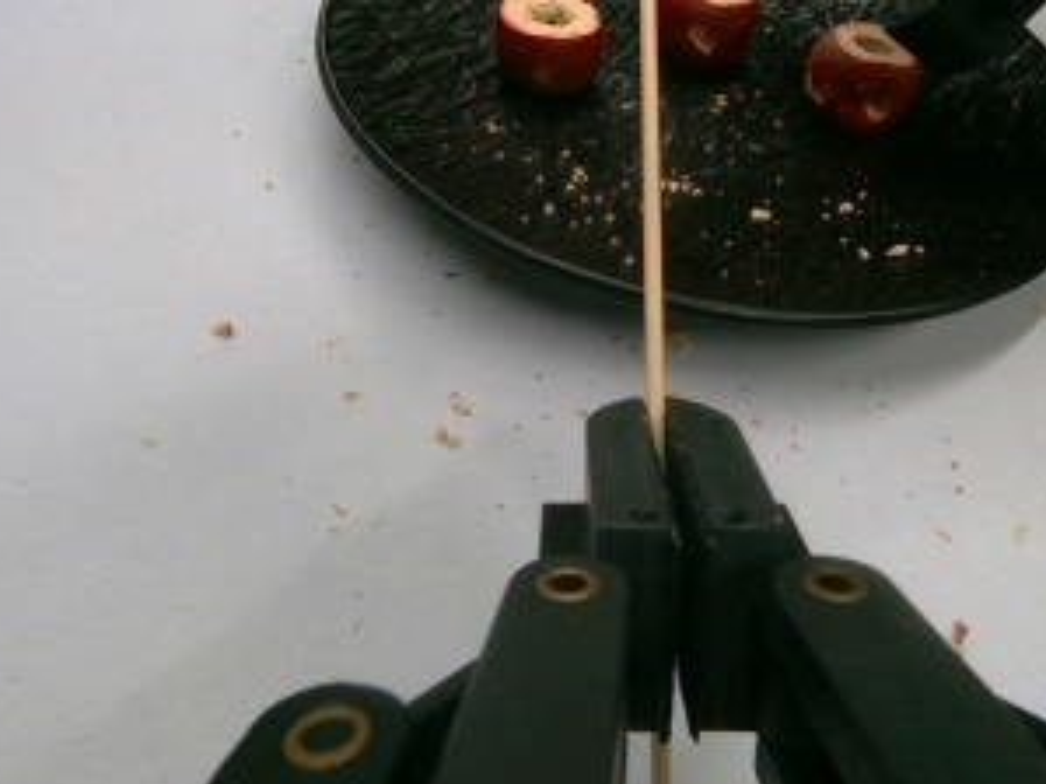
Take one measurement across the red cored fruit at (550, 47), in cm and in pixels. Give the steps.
Real size: about 2.7 cm
Endpoints: (498, 47), (603, 47)
Apparent size = 603 - 498 = 105 px
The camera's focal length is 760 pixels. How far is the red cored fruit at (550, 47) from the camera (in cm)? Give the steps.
Distance from the camera = focal length * real size / apparent size = 760 * 2.7 / 105 = 19.5 cm
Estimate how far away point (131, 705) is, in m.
0.117
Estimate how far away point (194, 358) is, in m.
0.155
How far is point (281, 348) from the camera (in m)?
0.159
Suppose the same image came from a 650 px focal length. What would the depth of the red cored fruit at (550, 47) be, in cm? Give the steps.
Distance from the camera = focal length * real size / apparent size = 650 * 2.7 / 105 = 16.7 cm
